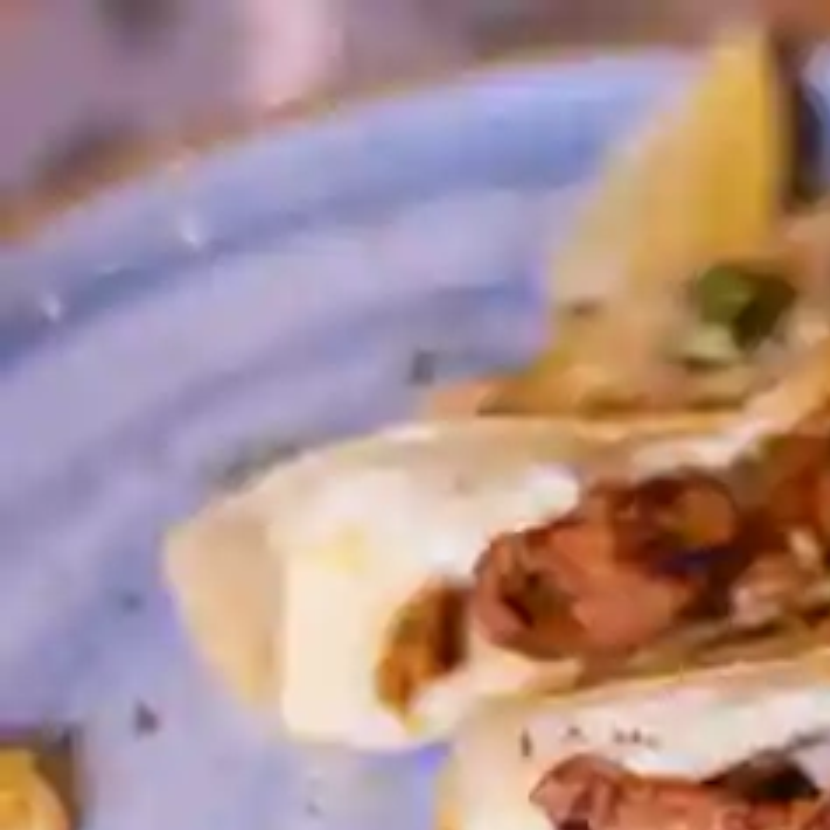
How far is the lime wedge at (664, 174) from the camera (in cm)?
52.8
